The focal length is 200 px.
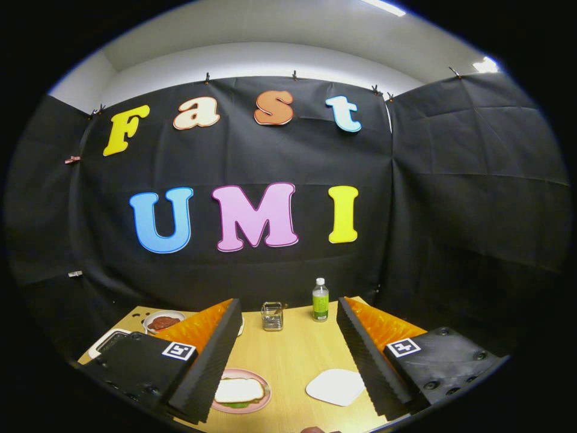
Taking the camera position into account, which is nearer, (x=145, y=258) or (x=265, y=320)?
(x=265, y=320)

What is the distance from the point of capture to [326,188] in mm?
917

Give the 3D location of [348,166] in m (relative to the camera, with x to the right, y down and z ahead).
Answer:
(0.305, -0.295, 0.942)

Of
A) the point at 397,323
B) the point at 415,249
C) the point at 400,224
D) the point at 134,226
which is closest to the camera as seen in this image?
the point at 397,323

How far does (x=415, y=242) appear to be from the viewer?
874 millimetres

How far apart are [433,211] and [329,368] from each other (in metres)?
0.892

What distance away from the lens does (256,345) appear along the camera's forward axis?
520 millimetres

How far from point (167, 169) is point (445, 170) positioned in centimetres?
132.2

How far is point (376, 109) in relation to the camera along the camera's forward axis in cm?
99.3

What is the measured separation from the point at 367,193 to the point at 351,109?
579 mm

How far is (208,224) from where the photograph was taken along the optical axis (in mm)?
805

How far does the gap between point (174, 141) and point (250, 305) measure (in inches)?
38.43

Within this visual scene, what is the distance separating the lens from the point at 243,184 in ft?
2.755

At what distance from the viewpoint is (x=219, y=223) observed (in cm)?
81.5

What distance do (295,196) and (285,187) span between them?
0.064m

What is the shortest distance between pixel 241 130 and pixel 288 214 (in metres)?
0.511

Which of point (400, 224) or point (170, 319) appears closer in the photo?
point (170, 319)

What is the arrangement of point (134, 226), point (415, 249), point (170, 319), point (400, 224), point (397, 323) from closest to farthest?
point (397, 323) < point (170, 319) < point (134, 226) < point (415, 249) < point (400, 224)

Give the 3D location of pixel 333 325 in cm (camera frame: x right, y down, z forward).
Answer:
(17.4, 47.5, 63.4)

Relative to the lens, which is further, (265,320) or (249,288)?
(249,288)

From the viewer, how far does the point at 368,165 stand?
96.8 cm

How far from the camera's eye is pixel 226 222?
2.690ft

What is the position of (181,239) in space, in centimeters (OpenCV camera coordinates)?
(-47.5, 11.3, 77.7)
